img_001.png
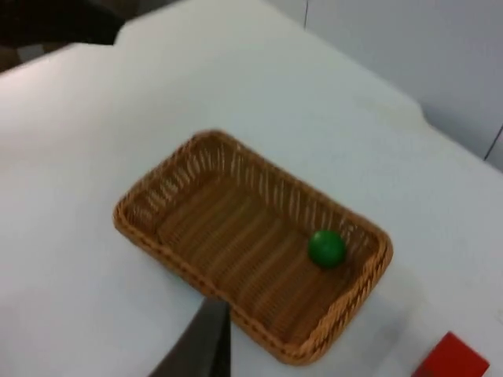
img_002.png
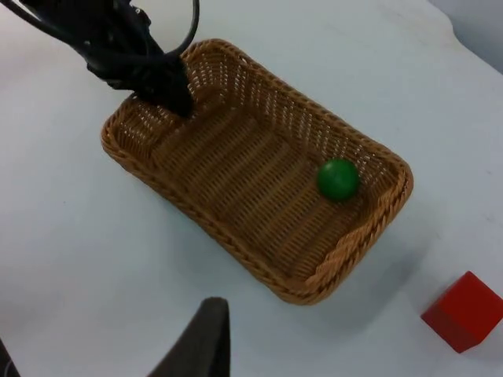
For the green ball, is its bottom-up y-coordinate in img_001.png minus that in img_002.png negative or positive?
negative
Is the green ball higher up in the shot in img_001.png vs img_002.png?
no
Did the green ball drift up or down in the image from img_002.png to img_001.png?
down
